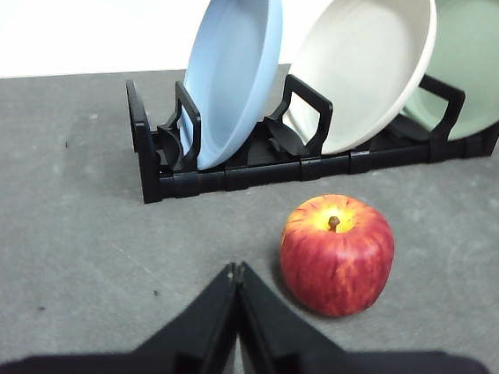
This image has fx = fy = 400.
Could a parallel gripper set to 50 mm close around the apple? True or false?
False
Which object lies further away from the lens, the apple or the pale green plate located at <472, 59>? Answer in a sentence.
In this photo, of the apple and the pale green plate located at <472, 59>, the more distant one is the pale green plate.
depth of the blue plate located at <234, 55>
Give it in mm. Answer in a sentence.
From the lens, the blue plate located at <234, 55> is about 413 mm away.
